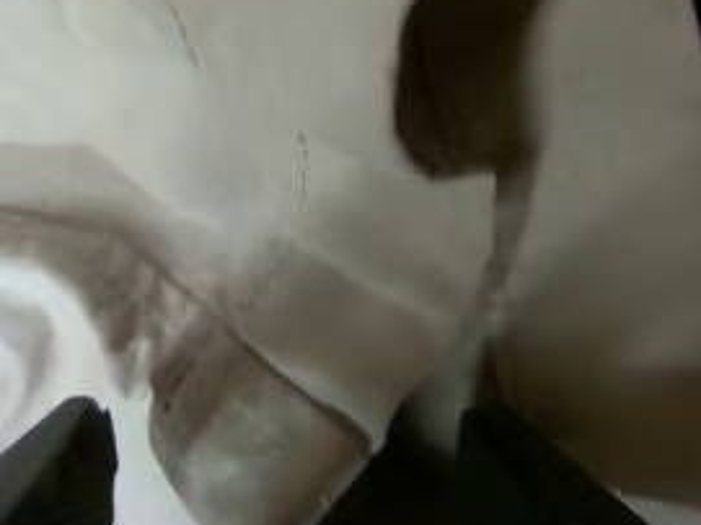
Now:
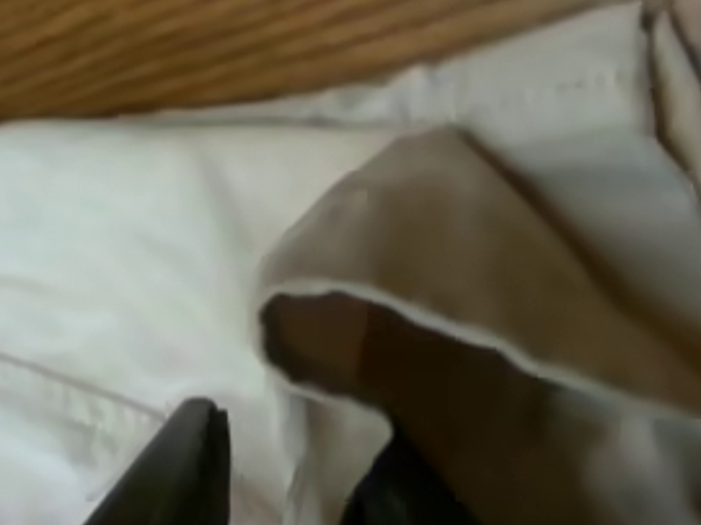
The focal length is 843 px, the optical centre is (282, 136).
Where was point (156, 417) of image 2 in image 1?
out of view
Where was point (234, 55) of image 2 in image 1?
out of view
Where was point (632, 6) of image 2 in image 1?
out of view
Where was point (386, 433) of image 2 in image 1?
on the gripper
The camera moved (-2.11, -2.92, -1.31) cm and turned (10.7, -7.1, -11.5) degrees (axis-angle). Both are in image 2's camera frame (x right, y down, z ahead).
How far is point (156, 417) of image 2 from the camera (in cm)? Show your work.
In image 1: out of view, so can't triangulate
Depth ≈ 16.4 cm
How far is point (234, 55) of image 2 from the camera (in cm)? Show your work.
In image 1: out of view, so can't triangulate
Depth ≈ 15.8 cm
